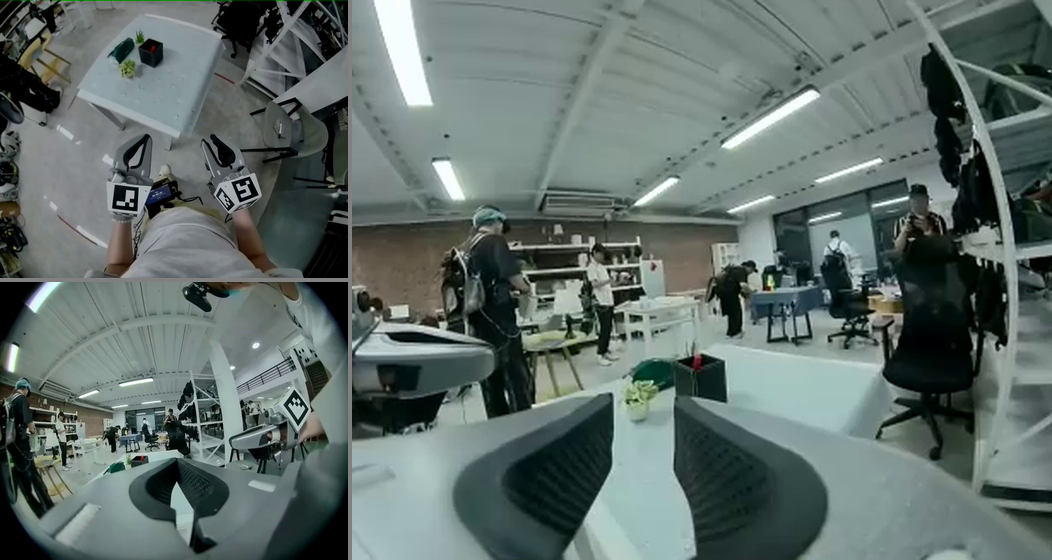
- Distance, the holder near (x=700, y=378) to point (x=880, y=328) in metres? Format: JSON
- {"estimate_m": 1.40}
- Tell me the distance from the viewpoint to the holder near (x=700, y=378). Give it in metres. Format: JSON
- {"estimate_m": 0.53}
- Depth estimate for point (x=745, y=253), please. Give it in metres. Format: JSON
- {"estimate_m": 5.24}
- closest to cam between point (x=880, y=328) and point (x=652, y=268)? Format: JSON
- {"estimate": "point (x=880, y=328)"}
